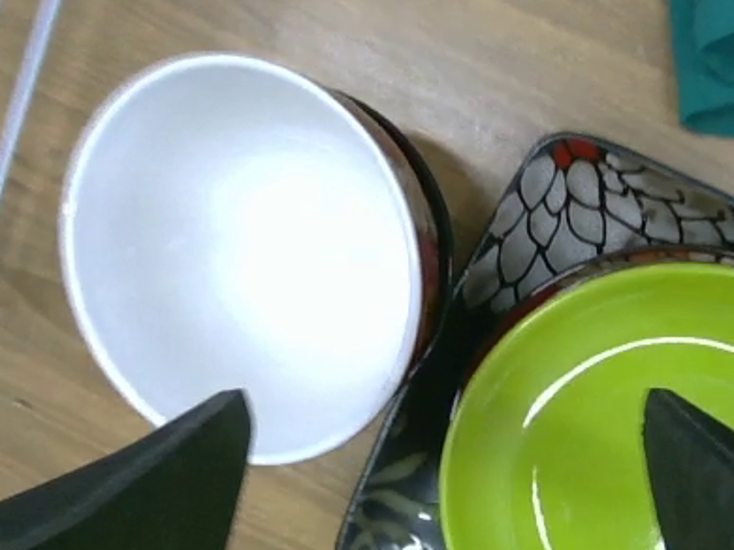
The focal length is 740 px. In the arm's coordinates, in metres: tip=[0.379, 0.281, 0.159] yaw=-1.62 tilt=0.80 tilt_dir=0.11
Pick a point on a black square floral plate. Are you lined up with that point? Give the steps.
Black square floral plate: pixel (588, 198)
Spot straight below the gripper: (496, 353)
Gap right in the picture: about 0.028 m
Gap up in the picture: about 0.049 m
Picture right, in the arm's axes = (cos(yaw), sin(yaw)) = (cos(-1.62), sin(-1.62)) = (-0.049, -0.999)
Picture up, in the arm's axes = (-sin(yaw), cos(yaw)) = (0.999, -0.049)
Move = gap right * picture right + gap up * picture up = 0.028 * (-0.049, -0.999) + 0.049 * (0.999, -0.049) = (0.048, -0.030) m
Target = tip + move = (0.379, 0.281) + (0.048, -0.030) = (0.427, 0.251) m
Distance to move = sqrt(0.048^2 + (-0.030)^2) = 0.057 m
Lined up (within 0.02 m)? 0.057 >= 0.02, so no
